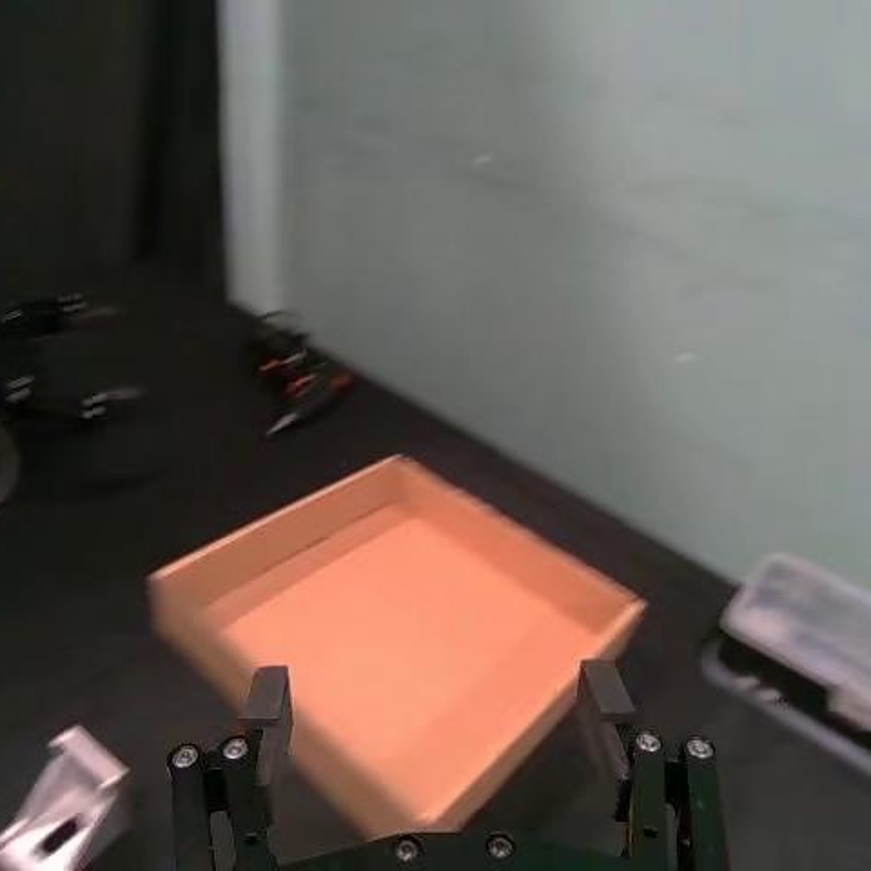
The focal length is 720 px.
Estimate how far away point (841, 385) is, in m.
0.664
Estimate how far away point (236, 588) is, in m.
0.445
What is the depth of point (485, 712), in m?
0.389
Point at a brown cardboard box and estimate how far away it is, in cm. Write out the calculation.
Pixel: (432, 630)
Edge pixels: (287, 506), (532, 746)
Size in pixels = √((532 - 287)² + (746 - 506)²) = 343 px
Real size ≈ 20.4 cm
Distance from the camera = focal length · real size / size in pixels = 720 · 20.4 / 343 = 42.8 cm
